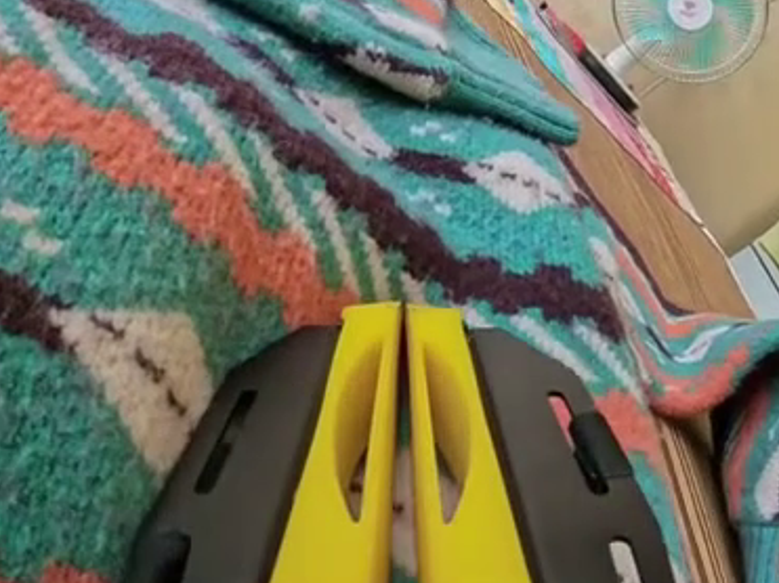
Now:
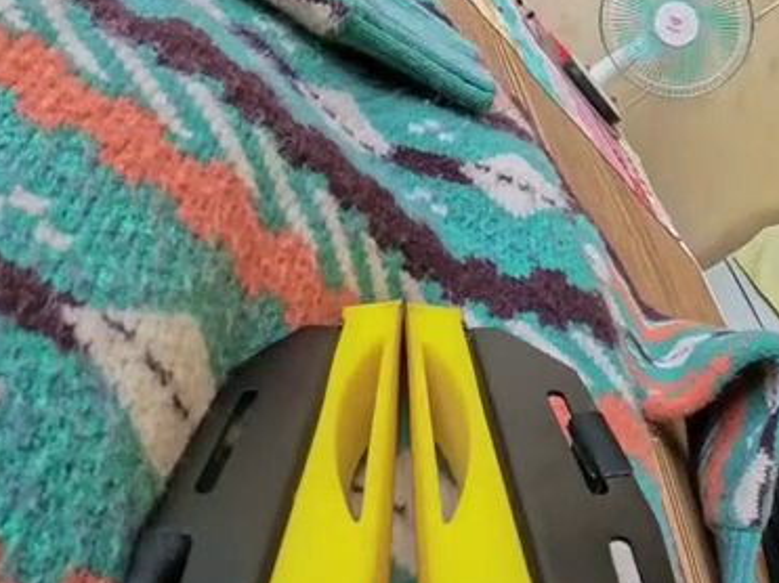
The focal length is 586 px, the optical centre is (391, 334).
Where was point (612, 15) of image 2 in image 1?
[624, 2]
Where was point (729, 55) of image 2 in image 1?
[745, 37]
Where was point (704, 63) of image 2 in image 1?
[720, 47]
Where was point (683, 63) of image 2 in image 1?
[699, 48]
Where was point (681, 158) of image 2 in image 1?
[702, 144]
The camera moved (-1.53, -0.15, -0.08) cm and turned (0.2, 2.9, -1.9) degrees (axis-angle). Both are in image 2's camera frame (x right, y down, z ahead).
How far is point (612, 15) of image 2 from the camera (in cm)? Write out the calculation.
Match in image 1: (624, 2)
Lens distortion: too large to triangulate
Depth ≈ 162.1 cm
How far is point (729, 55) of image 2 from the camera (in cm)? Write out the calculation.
Match in image 1: (745, 37)
Lens distortion: too large to triangulate
Depth ≈ 147.3 cm
